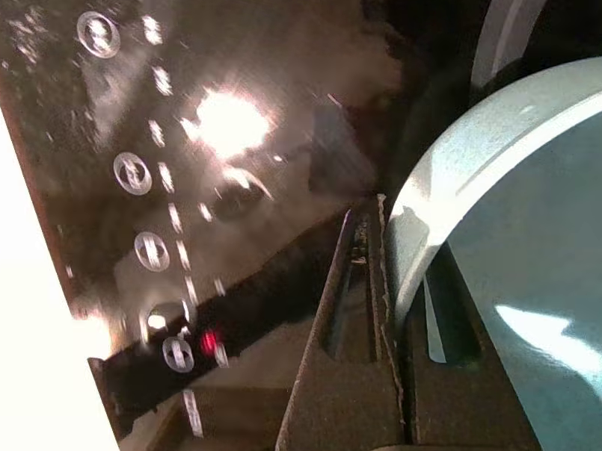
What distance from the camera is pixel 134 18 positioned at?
0.502 feet

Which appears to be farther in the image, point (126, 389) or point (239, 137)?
point (126, 389)

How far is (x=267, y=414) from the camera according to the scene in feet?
0.693

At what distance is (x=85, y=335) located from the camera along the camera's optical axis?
21.4 centimetres

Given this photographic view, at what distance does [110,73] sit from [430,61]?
0.331ft

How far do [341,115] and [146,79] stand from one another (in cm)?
6.4

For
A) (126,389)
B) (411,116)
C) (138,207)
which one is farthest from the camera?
(126,389)

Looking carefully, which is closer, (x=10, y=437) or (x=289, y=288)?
(x=289, y=288)

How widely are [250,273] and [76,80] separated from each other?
0.087 m

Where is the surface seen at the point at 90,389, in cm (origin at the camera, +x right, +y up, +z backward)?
(-9.7, -7.6, -22.9)

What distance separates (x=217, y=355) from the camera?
0.665 feet

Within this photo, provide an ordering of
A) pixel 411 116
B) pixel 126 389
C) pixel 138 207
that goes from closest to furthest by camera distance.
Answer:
pixel 411 116 → pixel 138 207 → pixel 126 389

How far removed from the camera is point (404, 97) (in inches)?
5.77

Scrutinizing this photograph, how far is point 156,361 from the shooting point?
0.692 ft

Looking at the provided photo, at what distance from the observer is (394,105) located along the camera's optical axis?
148 mm

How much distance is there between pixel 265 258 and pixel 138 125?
2.46 inches

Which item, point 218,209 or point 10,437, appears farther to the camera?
point 10,437

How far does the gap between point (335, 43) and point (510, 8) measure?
4.9 centimetres

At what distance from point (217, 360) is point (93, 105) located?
10.8cm

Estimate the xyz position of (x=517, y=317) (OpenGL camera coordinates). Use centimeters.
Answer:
(7.5, -3.2, -16.3)

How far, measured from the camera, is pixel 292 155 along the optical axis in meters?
0.161

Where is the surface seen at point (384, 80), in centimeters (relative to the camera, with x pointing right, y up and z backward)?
(2.5, 4.4, -14.6)

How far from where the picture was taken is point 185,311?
19.6 cm
